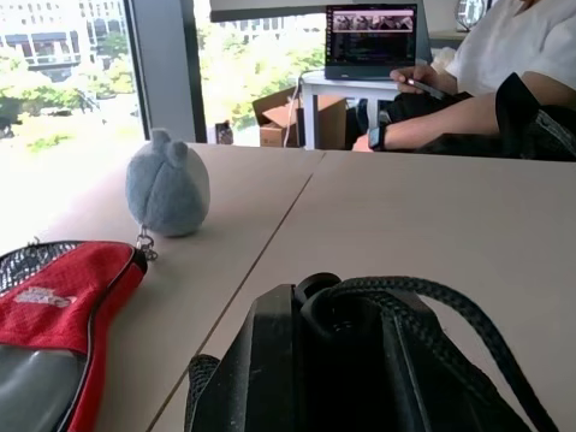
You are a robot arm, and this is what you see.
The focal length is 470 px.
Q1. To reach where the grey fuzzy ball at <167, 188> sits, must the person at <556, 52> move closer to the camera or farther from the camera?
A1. closer

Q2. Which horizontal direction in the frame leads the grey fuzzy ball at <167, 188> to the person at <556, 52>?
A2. right

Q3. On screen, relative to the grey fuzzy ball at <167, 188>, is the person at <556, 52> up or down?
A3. up

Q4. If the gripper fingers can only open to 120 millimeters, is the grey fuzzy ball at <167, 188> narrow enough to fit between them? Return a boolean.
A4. true

